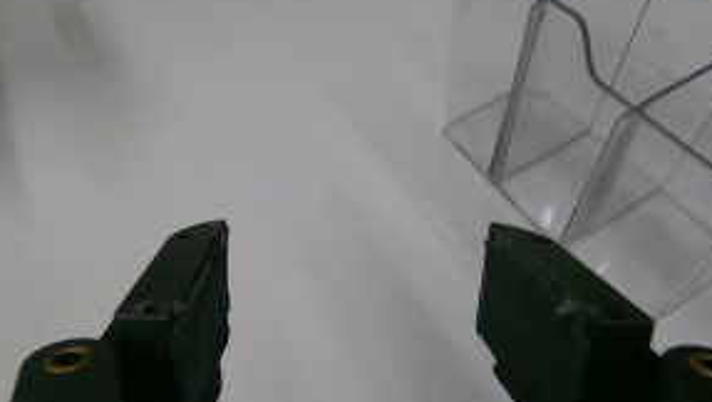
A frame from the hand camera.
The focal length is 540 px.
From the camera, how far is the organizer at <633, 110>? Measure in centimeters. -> Approx. 16.4 cm
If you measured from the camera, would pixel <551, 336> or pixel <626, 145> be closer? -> Pixel <551, 336>
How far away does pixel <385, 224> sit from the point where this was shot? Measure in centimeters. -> Approx. 25.0 cm
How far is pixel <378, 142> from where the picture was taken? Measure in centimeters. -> Approx. 27.8 cm
